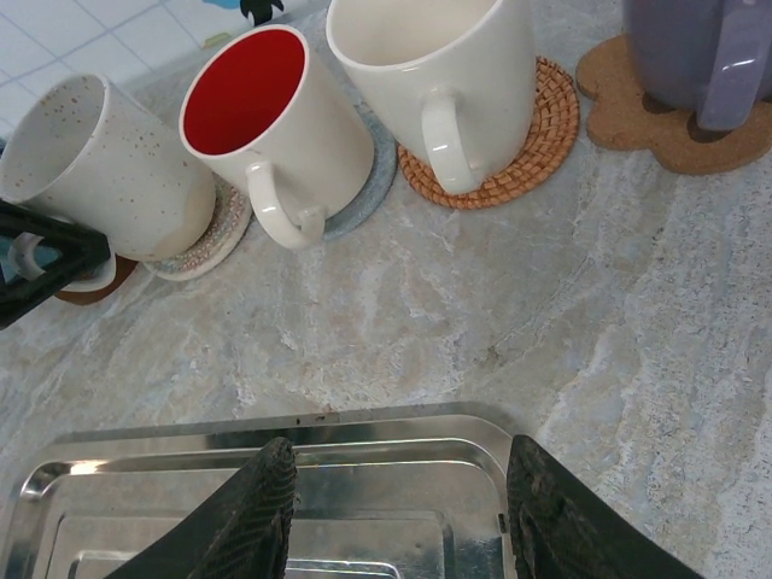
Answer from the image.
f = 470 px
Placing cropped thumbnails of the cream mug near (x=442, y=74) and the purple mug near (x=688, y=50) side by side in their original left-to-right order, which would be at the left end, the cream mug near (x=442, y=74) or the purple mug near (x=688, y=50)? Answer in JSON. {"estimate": "the cream mug"}
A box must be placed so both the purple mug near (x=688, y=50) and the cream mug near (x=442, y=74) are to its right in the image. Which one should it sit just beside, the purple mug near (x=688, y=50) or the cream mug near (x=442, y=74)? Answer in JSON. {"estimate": "the cream mug"}
